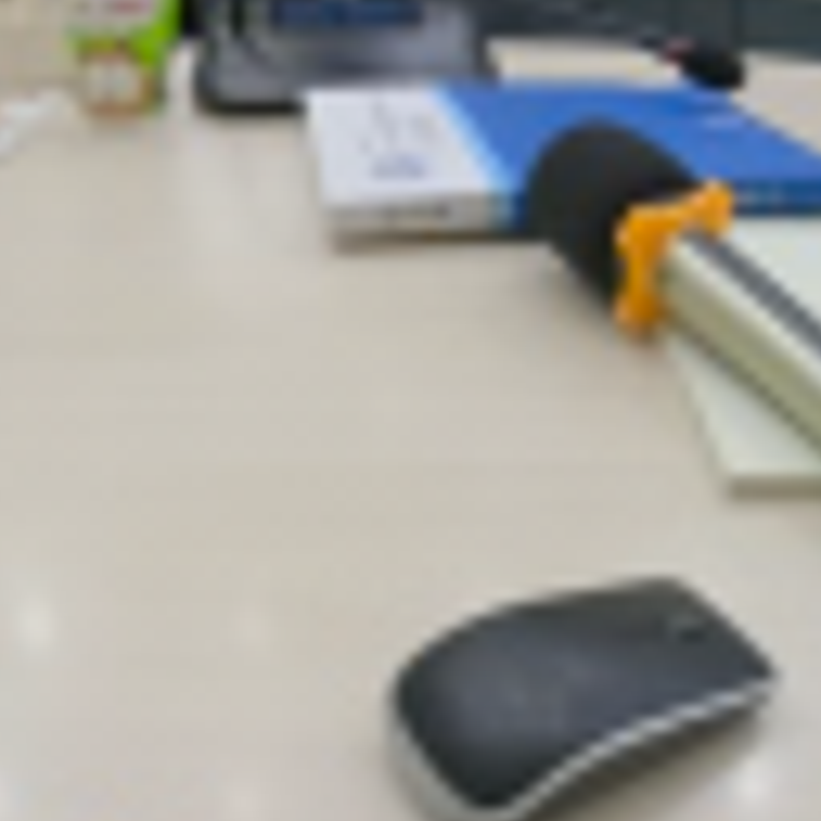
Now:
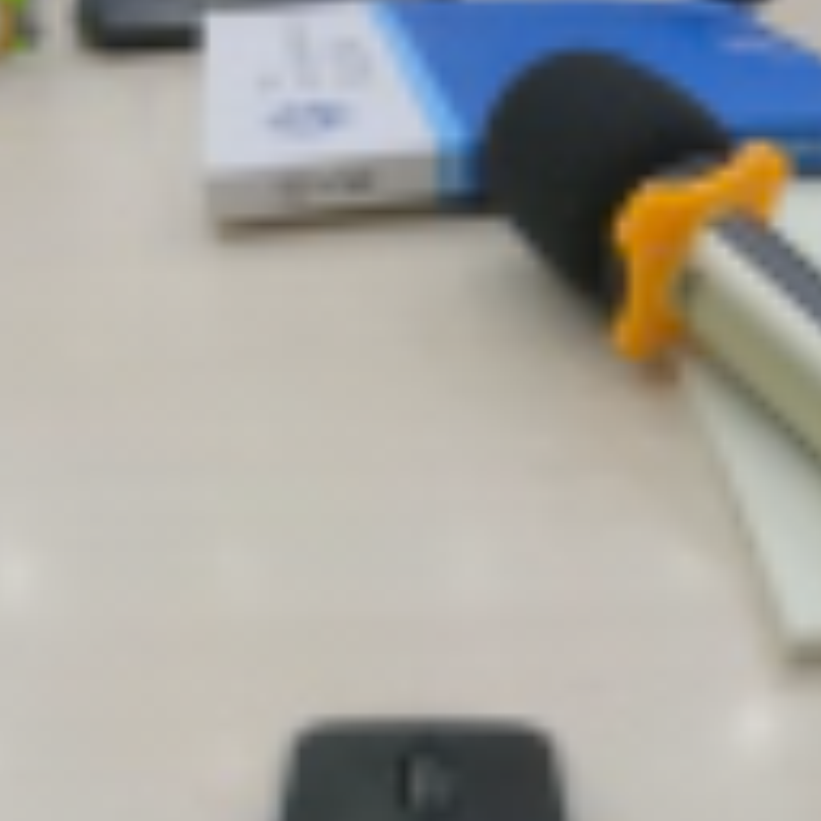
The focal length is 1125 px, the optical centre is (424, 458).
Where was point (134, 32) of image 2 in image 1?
[243, 100]
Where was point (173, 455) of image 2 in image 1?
[322, 378]
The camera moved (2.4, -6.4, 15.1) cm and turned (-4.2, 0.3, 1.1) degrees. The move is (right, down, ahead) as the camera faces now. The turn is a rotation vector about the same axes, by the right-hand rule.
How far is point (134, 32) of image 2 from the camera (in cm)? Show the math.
In image 1: (243, 100)
Lens distortion: too large to triangulate
Depth by eye ≈ 54.5 cm
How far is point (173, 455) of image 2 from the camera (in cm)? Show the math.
In image 1: (322, 378)
Lens distortion: small
Without the rotation = (322, 378) rotated by (4.2, -0.3, -1.1) degrees = (313, 297)
Parallax in y = 297 - 455 = -158 px
Pixels from centre = 297 - 458 = -161 px
Depth = (focal length · move down - pixels from centre · move ahead) / parallax = (1125 · (-6.4) - (-161) · 15.1) / (-158) = (-7200 - (-2431.1)) / (-158) = -4768.9 / (-158) = 30.2 cm
